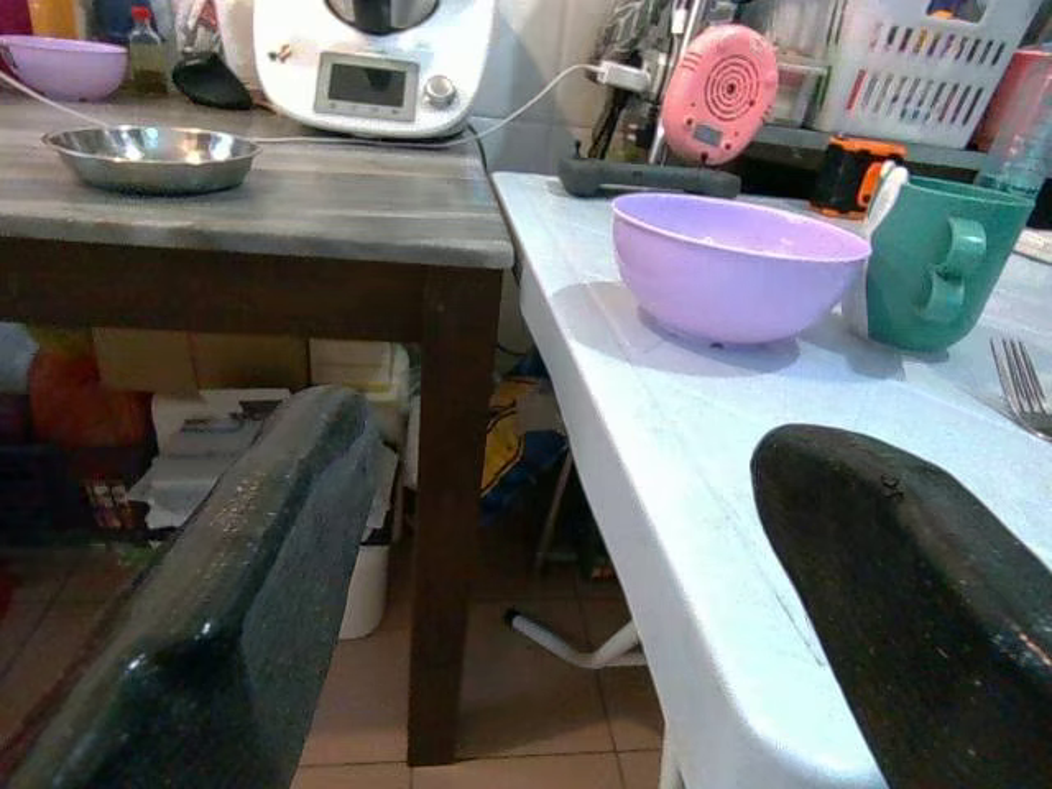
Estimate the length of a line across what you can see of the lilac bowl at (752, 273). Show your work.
Physical size ~ 12.0 cm
Edge pixels: (617, 258), (849, 285)
Size in pixels = sqrt((849 - 617)**2 + (285 - 258)**2) = 234 px
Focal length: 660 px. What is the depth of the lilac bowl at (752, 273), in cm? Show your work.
Depth = focal length * physical size / size in pixels = 660 * 12.0 / 234 = 33.8 cm
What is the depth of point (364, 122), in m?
0.807
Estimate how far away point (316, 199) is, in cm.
56.9
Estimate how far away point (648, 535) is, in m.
0.228
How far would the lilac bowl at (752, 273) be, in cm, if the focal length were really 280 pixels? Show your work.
Depth = focal length * physical size / size in pixels = 280 * 12.0 / 234 = 14.4 cm
